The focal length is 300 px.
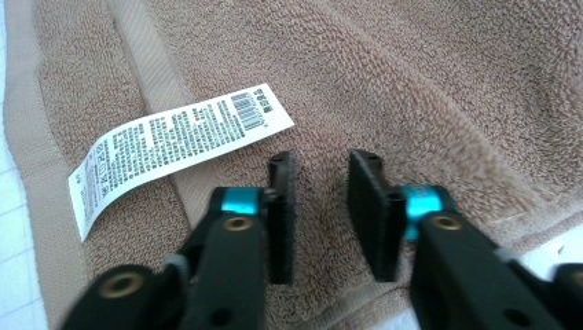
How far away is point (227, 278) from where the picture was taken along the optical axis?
0.056 meters

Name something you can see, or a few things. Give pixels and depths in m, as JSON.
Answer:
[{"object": "white label", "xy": [179, 142], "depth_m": 0.133}]

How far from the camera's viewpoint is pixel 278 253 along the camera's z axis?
80 millimetres

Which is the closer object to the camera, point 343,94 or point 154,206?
point 154,206

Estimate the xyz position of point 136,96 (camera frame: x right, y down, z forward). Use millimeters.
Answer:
(-87, -39, 168)

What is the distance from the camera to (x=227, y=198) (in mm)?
85

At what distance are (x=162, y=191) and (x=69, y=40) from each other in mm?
136

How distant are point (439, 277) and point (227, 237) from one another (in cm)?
4.6

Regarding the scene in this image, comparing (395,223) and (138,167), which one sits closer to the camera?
(395,223)

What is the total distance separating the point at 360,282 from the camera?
10.0 centimetres

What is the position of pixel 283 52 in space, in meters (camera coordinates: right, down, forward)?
(-0.004, -0.065, 0.171)

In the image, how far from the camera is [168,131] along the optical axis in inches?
5.39

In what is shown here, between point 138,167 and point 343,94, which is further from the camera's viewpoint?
point 343,94

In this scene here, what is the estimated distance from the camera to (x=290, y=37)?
17.1 cm

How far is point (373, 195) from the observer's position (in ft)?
0.272

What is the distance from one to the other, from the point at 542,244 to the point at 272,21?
0.163 m

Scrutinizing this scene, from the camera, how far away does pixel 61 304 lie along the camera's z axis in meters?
0.101

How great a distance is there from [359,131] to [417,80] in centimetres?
4.0
